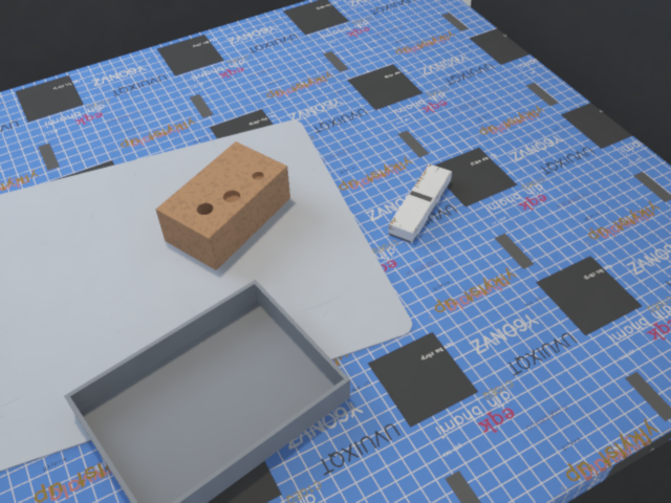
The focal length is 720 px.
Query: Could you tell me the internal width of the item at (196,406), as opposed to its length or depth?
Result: 11.4 centimeters
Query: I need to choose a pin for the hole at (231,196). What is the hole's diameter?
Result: 1.5 centimeters
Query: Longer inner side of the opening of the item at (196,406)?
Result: 16.1 centimeters
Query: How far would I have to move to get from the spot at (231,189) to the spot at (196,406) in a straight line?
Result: 19.5 centimeters
